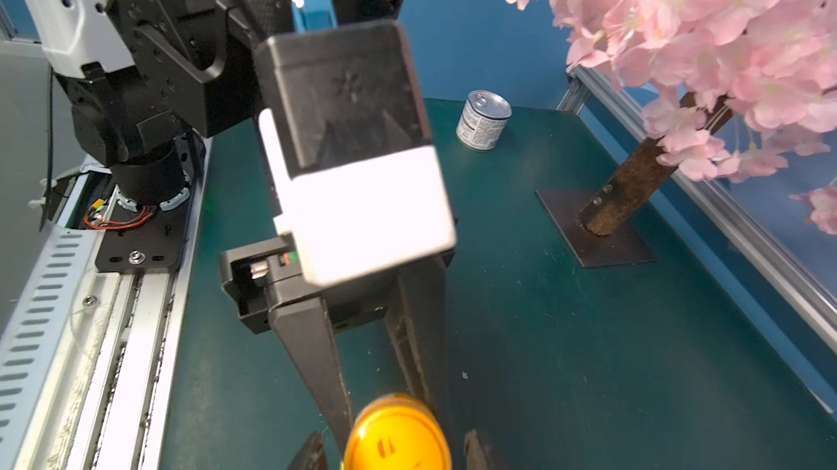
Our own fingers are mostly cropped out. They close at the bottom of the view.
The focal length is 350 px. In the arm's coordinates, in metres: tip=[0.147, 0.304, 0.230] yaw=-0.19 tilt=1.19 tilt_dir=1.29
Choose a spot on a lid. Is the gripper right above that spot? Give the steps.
Lid: at (395, 463)
Going straight down, the gripper lands at: (385, 462)
Offset right in the picture ≈ 0.003 m
Offset up in the picture ≈ 0.001 m
Picture right, in the arm's axes = (cos(yaw), sin(yaw)) = (cos(-0.19), sin(-0.19)) = (0.982, -0.189)
Picture up, in the arm's axes = (-sin(yaw), cos(yaw)) = (0.189, 0.982)
Move = offset right × picture right + offset up × picture up = 0.003 × (0.982, -0.189) + 0.001 × (0.189, 0.982) = (0.003, 0.000) m
Target = tip + move = (0.147, 0.304) + (0.003, 0.000) = (0.150, 0.304) m
Length of the move = √(0.003² + 0.000²) = 0.003 m
Lined up (within 0.02 m)? 0.003 < 0.02, so yes
